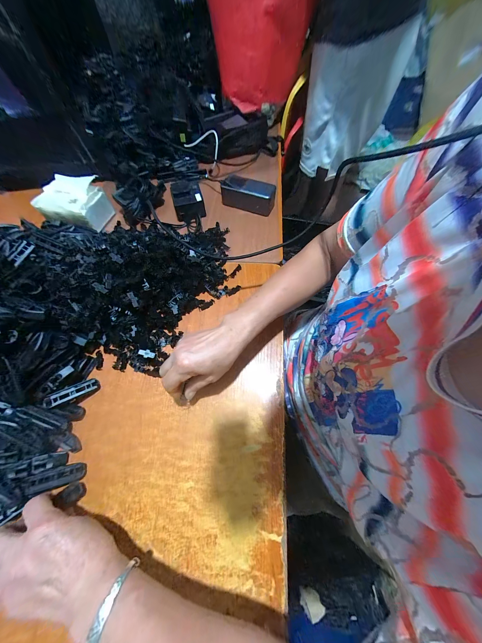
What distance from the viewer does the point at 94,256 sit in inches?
13.99

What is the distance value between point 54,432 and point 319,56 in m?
1.12

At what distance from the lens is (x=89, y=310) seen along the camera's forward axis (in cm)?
35.9

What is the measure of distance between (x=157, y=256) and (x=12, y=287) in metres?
0.24

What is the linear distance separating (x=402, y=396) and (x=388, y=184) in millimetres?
227

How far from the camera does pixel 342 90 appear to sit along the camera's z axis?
2.026 feet

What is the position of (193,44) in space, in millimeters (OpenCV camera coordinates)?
(-168, -983, 741)

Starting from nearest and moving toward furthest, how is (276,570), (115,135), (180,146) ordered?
1. (276,570)
2. (115,135)
3. (180,146)

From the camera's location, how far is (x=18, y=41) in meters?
0.38

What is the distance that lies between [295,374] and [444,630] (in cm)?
30.1

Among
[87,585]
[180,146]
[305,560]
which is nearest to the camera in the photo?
[87,585]

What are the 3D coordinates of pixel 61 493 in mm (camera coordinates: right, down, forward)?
(-252, 241, 293)

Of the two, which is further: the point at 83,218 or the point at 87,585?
the point at 83,218

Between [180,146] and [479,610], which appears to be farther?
[180,146]

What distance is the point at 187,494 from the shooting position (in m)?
0.30

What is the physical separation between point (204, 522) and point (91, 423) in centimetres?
23.0

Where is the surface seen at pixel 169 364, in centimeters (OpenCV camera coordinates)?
(-9.9, 6.0, 28.9)

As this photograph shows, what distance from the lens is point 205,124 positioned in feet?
2.09

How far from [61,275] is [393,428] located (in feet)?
1.68

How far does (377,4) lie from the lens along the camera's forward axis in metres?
0.56

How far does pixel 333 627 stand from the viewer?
571 mm

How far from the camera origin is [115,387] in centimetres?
36.8

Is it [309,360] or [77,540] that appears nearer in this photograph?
[77,540]
